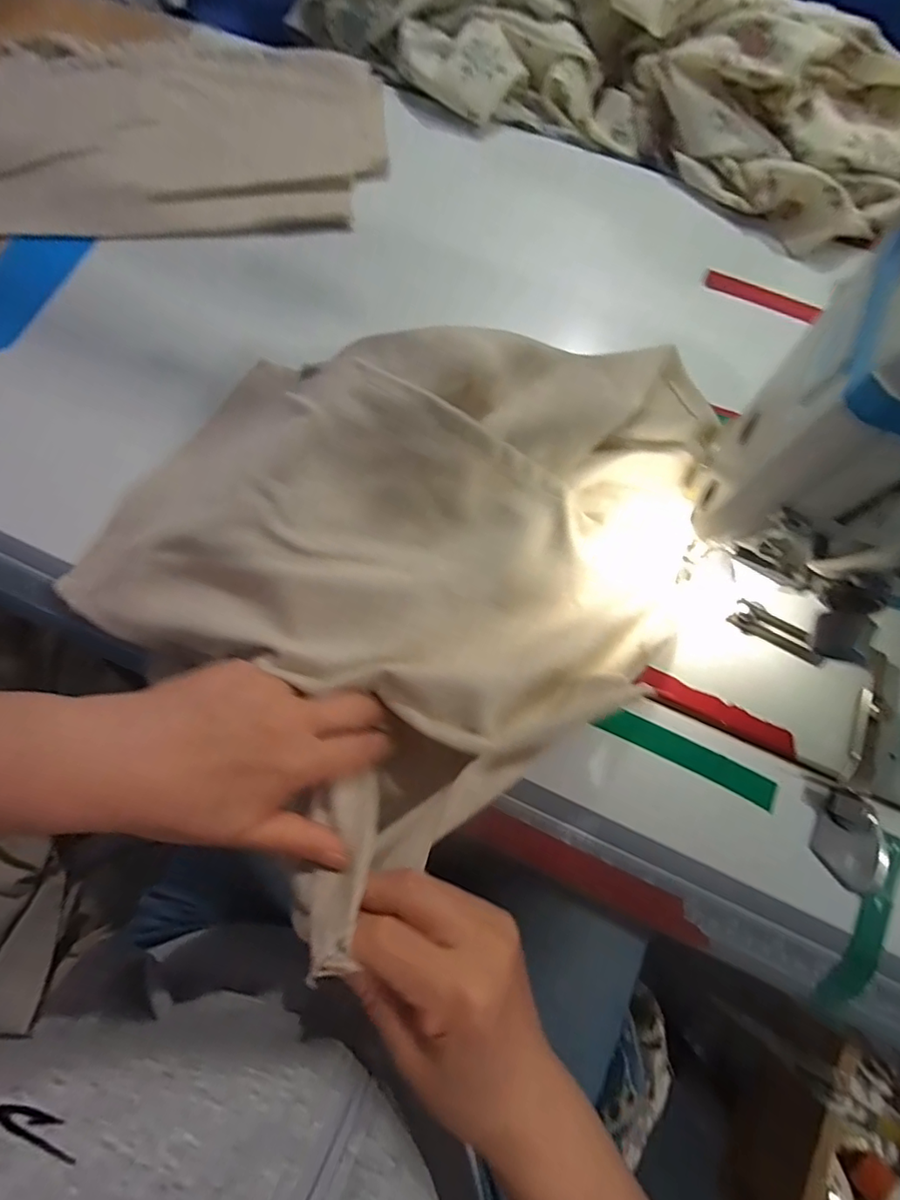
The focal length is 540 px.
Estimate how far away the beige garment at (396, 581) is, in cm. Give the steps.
Endpoints: (670, 349), (313, 975)
True size ≈ 42.5 cm
Size in pixels = √((670 - 313)² + (975 - 349)²) = 721 px
Distance = focal length · true size / size in pixels = 540 · 42.5 / 721 = 31.8 cm
